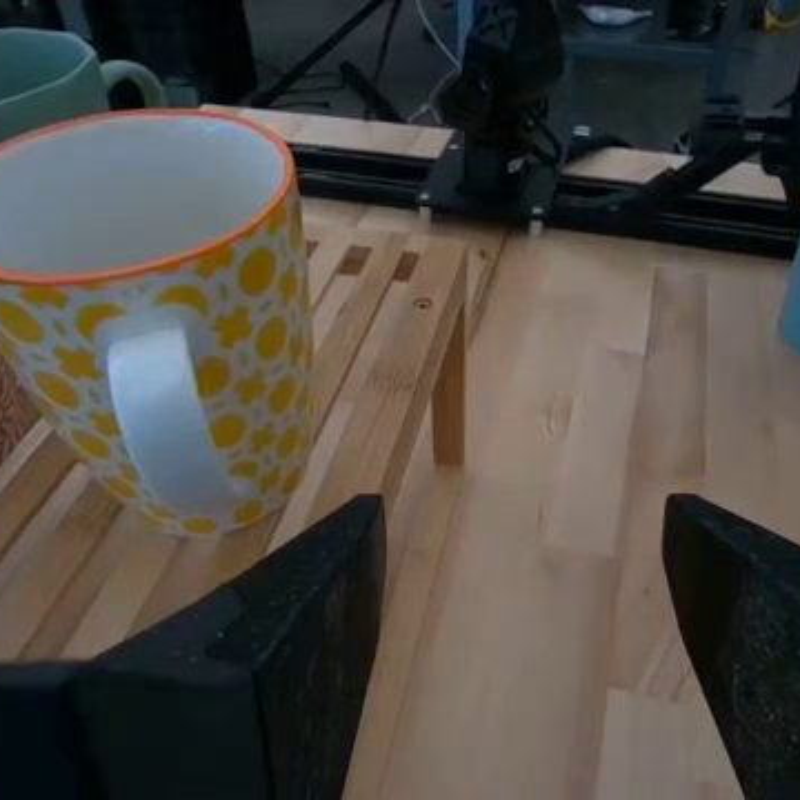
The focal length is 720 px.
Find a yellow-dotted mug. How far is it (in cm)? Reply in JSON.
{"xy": [134, 312], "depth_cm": 15.5}
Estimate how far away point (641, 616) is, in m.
0.394
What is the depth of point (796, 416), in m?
0.509
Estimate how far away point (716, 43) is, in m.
2.533
